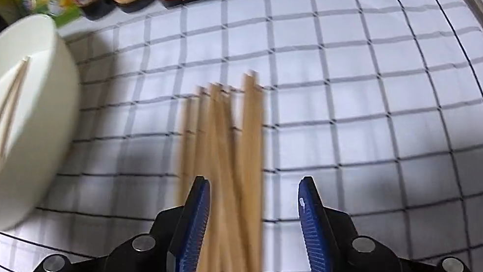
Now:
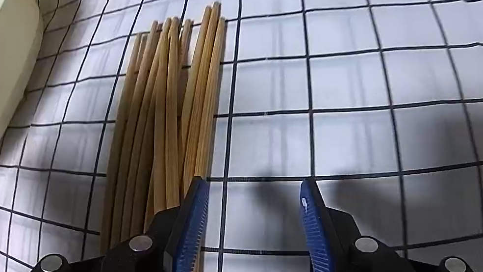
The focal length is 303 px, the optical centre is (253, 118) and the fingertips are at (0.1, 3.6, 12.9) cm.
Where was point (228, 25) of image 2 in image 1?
[265, 93]
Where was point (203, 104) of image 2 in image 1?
[252, 161]
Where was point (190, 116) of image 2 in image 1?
[243, 171]
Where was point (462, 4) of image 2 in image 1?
[453, 69]
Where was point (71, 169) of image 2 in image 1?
[134, 216]
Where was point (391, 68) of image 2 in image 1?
[396, 129]
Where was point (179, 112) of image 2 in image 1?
[232, 168]
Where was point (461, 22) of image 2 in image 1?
[451, 86]
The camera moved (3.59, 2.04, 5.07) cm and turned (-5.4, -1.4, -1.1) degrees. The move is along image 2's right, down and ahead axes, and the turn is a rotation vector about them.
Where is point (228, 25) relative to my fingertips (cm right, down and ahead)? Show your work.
Match in image 1: (265, 93)
Lens distortion: small
Without the rotation = (265, 93) rotated by (5.4, 1.4, 1.1) degrees = (273, 64)
Shift in x = 273 − 228 = 45 px
Pixels from centre = 273 − 253 = 20 px
Depth = (focal length × move right − pixels from centre × move ahead) ÷ shift = (303 × 3.59 − 20 × 5.07) ÷ 45 = (1087.77 − 101.4) ÷ 45 = 986.37 ÷ 45 = 21.9 cm
Right of the camera ≈ -1.9 cm
Down from the camera ≈ -7.0 cm
Offset = (right, down, depth) − fingertips = (-1.9, -7.0, 21.9) − (0.1, 3.6, 12.9) = (-2.0, -10.6, 9.0) cm
Between the fingers? no
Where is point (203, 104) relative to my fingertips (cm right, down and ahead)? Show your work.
Match in image 1: (252, 161)
Lens distortion: small
Without the rotation = (252, 161) rotated by (5.4, 1.4, 1.1) degrees = (259, 132)
Shift in x = 259 − 203 = 56 px
Pixels from centre = 259 − 253 = 6 px
Depth = (focal length × move right − pixels from centre × move ahead) ÷ shift = (303 × 3.59 − 6 × 5.07) ÷ 56 = (1087.77 − 30.42) ÷ 56 = 1057.35 ÷ 56 = 18.9 cm
Right of the camera = (x − centre x) × depth ÷ focal length = (203 − 253) × 18.9 ÷ 303 = -3.1 cm
Down from the camera = (y − centre y) × depth ÷ focal length = (104 − 118) × 18.9 ÷ 303 = -0.9 cm
Offset = (right, down, depth) − fingertips = (-3.1, -0.9, 18.9) − (0.1, 3.6, 12.9) = (-3.2, -4.5, 6.0) cm
Between the fingers? no
